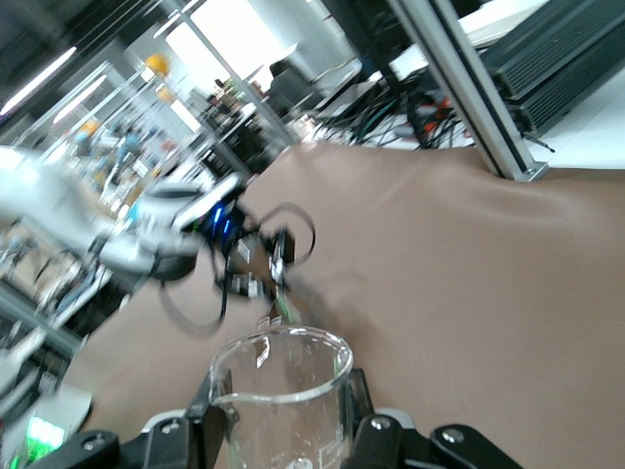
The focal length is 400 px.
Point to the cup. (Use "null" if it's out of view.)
283,405
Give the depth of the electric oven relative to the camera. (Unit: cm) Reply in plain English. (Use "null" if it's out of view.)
null
